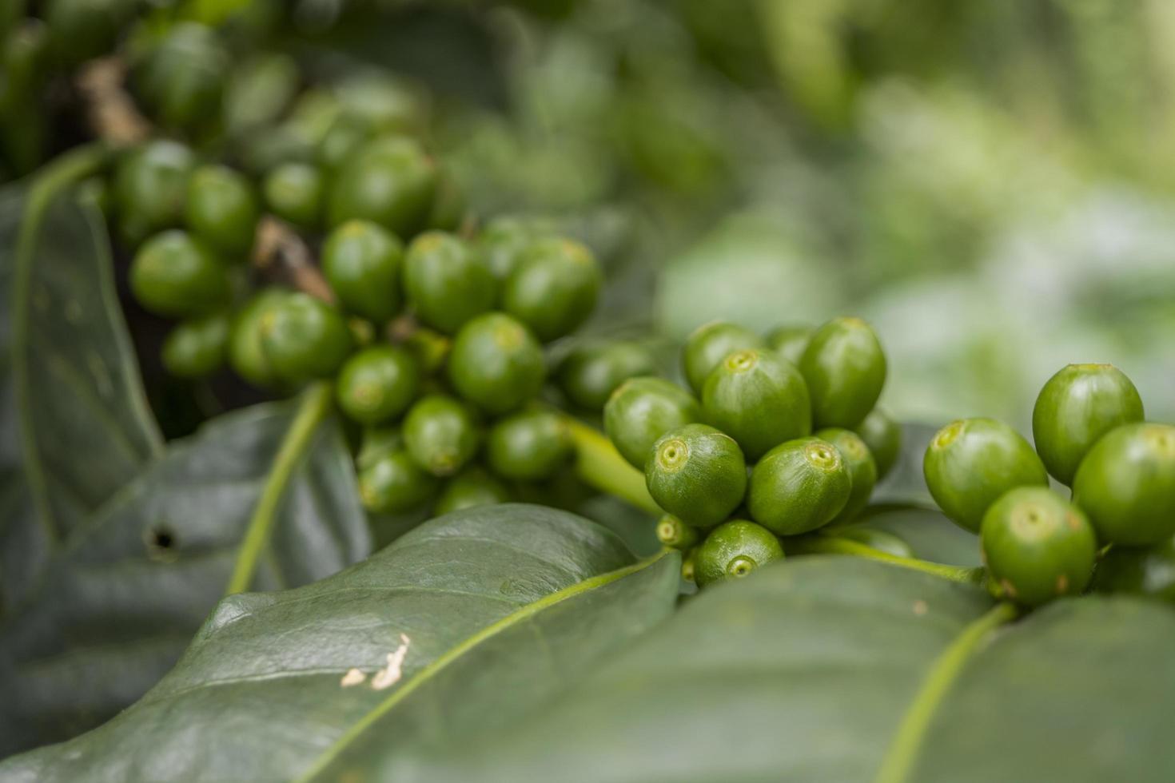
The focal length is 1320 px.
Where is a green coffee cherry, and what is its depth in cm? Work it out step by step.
Location: (1037, 546)
Edges: (995, 502), (1080, 592)
Apparent size = sqrt((1080 - 995)^2 + (592 - 502)^2) = 124 px
Physical size: about 1.3 cm
Distance = focal length * physical size / apparent size = 1320 * 1.3 / 124 = 13.8 cm
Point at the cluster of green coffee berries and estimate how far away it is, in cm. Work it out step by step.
Location: (381, 315)
Edges: (113, 192), (567, 431)
Apparent size = sqrt((567 - 113)^2 + (431 - 192)^2) = 513 px
Physical size: about 7.8 cm
Distance = focal length * physical size / apparent size = 1320 * 7.8 / 513 = 20.1 cm
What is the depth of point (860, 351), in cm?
17.0
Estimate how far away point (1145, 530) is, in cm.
14.2
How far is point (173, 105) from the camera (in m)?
0.24
